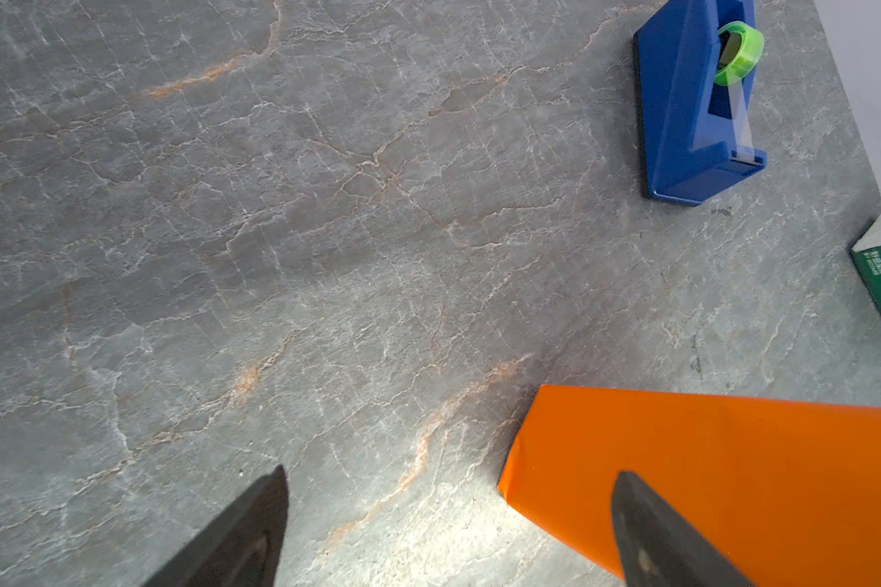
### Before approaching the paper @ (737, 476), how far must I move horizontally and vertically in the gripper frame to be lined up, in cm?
11.0 right, 3.3 down

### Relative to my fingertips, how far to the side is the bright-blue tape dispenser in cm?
19.7 right

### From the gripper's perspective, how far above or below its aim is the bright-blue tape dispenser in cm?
7.6 up

